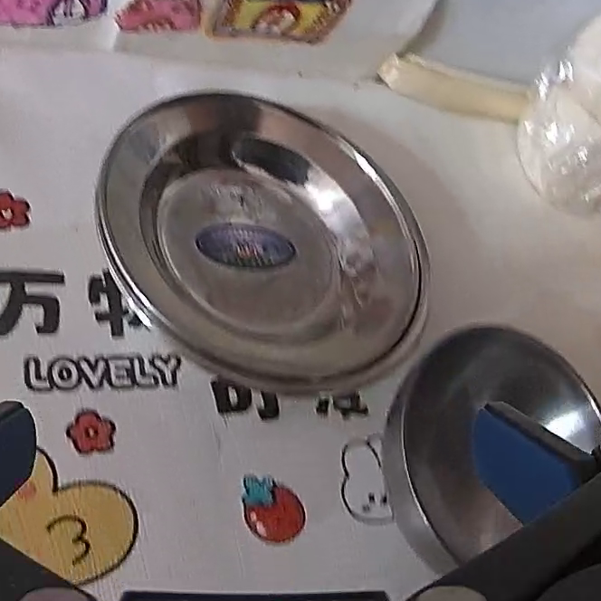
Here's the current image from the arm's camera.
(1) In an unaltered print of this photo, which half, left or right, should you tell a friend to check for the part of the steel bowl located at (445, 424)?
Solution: right
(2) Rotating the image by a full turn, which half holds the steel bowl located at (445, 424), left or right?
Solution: right
